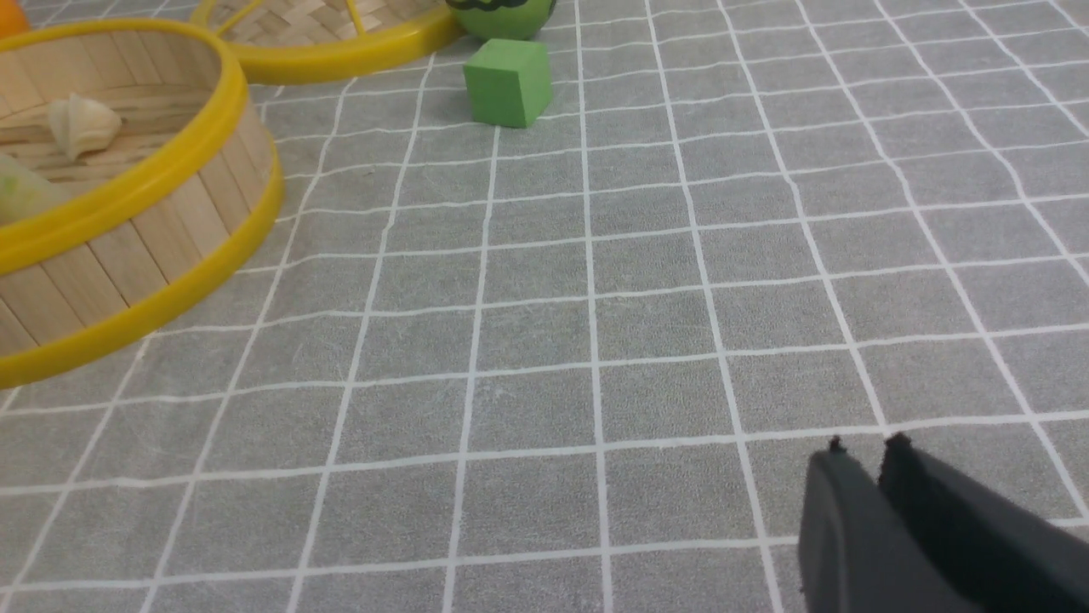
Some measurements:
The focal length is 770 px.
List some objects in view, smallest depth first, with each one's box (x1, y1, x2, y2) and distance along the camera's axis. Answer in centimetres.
- yellow wooden basket: [0, 20, 282, 388], 34.0 cm
- pale green object: [0, 153, 71, 224], 37.2 cm
- white garlic bulb: [48, 93, 123, 162], 41.2 cm
- green cube: [464, 39, 552, 128], 42.9 cm

